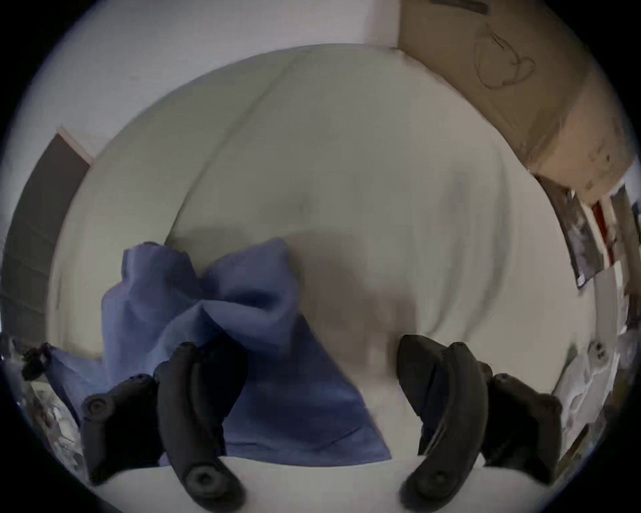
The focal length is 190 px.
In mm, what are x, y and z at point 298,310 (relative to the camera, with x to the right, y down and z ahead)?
(-11, 28, 95)

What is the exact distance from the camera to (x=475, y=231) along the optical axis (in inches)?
4.06

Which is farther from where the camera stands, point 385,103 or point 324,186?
point 385,103

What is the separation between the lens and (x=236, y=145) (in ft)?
0.46

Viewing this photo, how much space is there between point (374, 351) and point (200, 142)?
0.785 feet

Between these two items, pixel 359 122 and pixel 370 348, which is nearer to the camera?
pixel 370 348

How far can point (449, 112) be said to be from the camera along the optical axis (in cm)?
15.0

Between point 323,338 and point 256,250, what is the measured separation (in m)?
0.06

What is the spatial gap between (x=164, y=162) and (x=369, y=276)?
0.24 m

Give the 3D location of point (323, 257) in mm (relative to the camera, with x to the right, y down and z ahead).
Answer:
(2, 0, 103)

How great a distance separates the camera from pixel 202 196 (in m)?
0.12

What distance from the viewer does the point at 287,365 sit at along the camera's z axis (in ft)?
0.31

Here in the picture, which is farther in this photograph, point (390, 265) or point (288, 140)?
point (288, 140)

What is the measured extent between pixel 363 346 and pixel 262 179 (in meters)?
0.12

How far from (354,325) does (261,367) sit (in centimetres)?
5.9

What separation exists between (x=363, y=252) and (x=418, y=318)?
0.05 meters

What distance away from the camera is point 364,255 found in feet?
0.34

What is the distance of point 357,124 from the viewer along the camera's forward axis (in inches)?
5.46

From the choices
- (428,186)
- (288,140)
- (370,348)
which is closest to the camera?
(370,348)

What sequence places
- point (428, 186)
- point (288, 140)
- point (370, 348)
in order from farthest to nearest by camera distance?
1. point (288, 140)
2. point (428, 186)
3. point (370, 348)

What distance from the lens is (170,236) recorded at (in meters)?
0.12

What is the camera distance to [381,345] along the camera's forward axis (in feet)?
0.29

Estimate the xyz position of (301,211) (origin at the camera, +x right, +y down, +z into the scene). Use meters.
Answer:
(-0.012, -0.028, 0.113)
